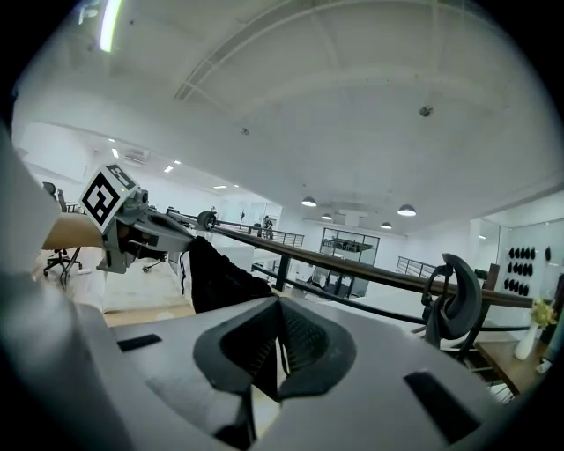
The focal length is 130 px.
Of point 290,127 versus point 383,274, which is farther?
point 290,127

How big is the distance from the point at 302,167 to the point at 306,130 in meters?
1.40

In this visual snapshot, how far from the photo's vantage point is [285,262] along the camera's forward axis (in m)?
0.90

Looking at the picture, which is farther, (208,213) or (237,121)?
(237,121)

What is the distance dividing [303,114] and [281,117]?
0.47m

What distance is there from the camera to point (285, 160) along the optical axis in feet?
12.19

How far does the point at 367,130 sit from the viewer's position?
2.06 metres

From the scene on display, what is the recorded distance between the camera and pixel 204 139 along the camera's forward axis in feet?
7.58

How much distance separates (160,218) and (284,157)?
13.233ft

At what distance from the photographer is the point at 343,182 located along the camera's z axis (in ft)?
13.51

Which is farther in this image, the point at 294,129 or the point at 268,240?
the point at 294,129

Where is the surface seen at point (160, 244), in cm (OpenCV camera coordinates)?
(-18.1, 1.8, 15.7)

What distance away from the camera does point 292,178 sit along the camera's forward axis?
464.0 centimetres

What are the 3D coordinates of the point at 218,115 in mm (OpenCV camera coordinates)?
(-1280, -2358, 2031)

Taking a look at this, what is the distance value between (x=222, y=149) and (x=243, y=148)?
53.6 centimetres

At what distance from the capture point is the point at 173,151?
2196 mm

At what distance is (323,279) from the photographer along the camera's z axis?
6790 mm

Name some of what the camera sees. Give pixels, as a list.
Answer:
- thin drawstring [183,273]
